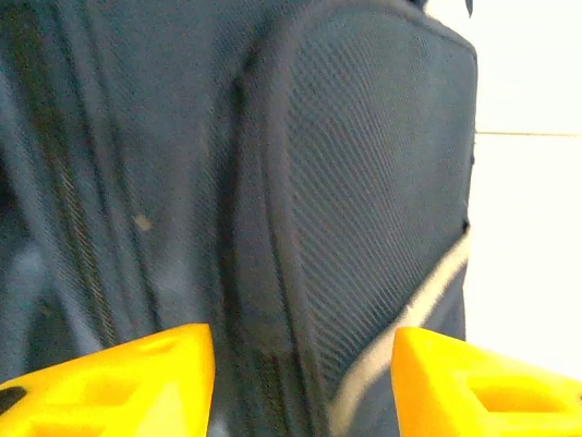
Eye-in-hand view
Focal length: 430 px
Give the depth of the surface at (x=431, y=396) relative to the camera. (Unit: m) 0.068m
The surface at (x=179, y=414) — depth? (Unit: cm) 7.2cm
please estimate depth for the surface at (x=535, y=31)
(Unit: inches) 19.8in
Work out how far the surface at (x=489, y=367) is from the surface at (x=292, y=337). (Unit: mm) 45mm
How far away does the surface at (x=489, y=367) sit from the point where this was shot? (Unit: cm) 7.1cm
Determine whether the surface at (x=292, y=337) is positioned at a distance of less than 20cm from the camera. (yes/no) Yes
